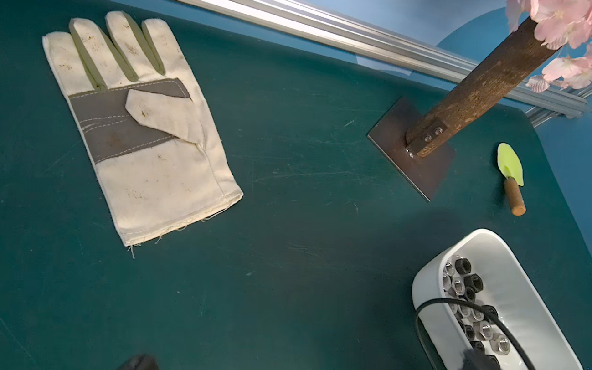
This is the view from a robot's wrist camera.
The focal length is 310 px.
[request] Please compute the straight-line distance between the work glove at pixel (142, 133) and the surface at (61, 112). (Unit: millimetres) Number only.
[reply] 75
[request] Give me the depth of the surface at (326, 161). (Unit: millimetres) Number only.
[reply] 416
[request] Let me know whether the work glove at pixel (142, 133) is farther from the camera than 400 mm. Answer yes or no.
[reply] No.
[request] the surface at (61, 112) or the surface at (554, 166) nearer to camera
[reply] surface at (61, 112)
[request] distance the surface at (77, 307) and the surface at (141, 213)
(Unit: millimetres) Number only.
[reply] 85
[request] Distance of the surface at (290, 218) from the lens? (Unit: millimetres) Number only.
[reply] 365
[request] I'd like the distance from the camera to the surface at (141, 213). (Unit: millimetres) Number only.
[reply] 305
